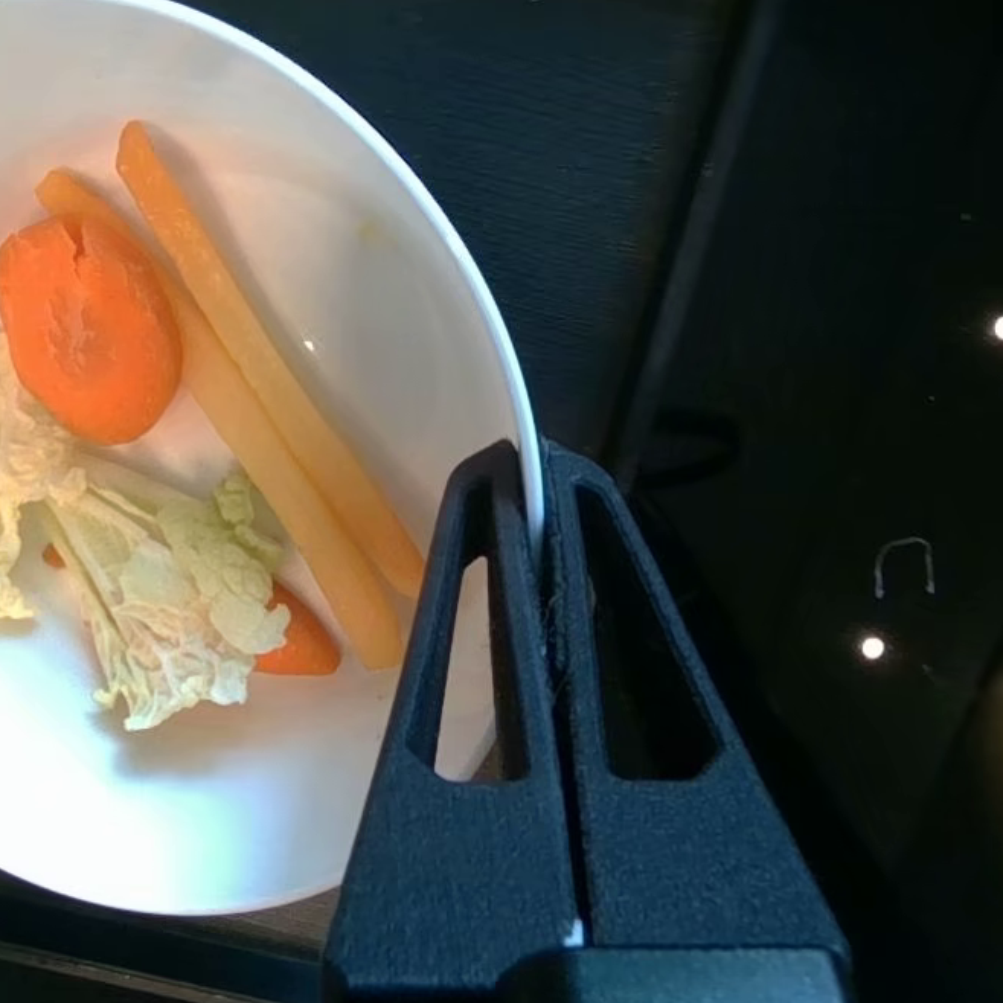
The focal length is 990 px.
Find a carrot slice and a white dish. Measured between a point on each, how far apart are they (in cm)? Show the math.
Carrot slice: at (76, 287), depth ≈ 15.4 cm
White dish: at (185, 816), depth ≈ 15.9 cm
Offset across the image ≈ 8.6 cm
Depth offset = 15.9 - 15.4 = 0.5 cm
Total distance = √(offset across the image² + depth offset²) = √(8.6² + 0.5²) = 8.6 cm
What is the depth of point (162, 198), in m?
0.149
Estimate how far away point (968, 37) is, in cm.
17.5
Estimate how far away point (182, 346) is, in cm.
16.2
